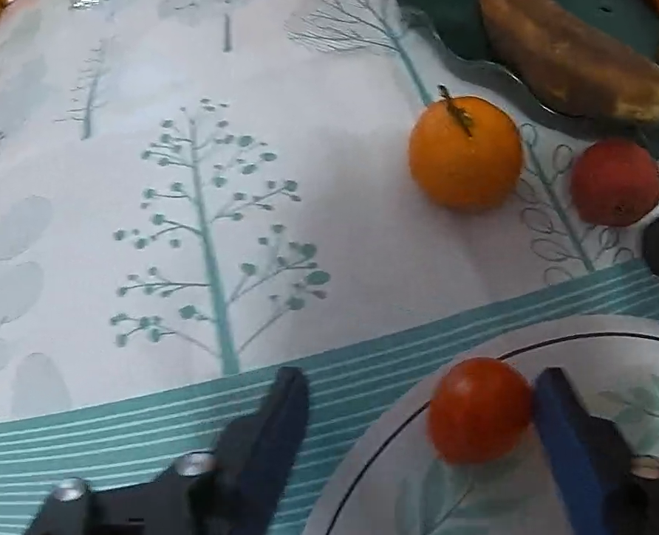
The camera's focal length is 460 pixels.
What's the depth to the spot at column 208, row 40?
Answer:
224 millimeters
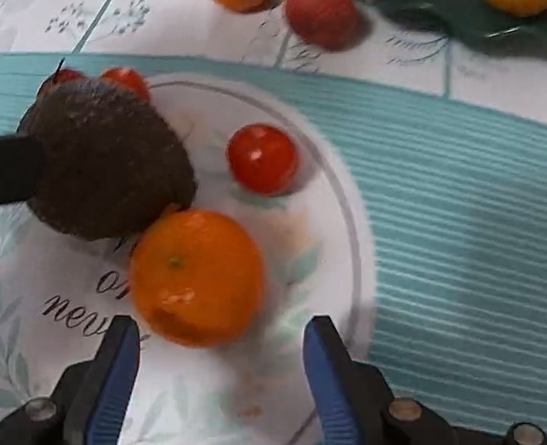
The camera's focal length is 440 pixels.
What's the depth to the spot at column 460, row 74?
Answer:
182 millimeters
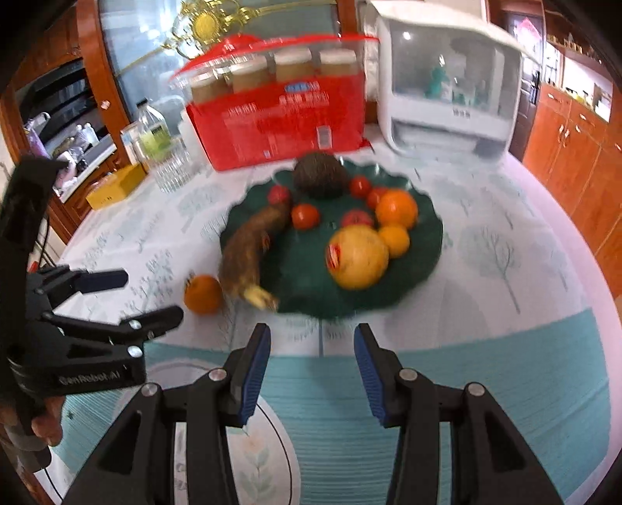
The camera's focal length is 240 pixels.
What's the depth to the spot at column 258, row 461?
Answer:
134 millimeters
